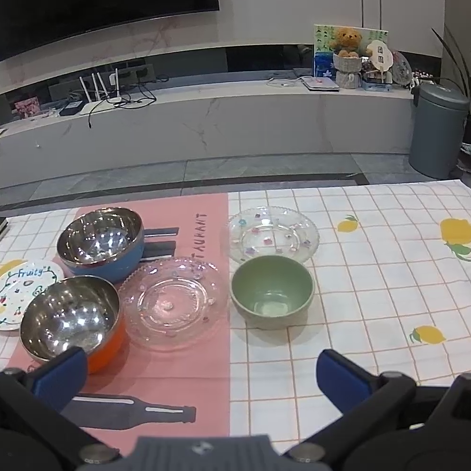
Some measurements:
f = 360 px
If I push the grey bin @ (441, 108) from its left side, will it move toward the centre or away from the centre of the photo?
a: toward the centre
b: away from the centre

b: away from the centre

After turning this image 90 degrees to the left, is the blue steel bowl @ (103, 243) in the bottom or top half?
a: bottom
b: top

a: bottom

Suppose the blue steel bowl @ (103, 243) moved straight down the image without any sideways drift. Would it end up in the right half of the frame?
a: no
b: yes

a: no

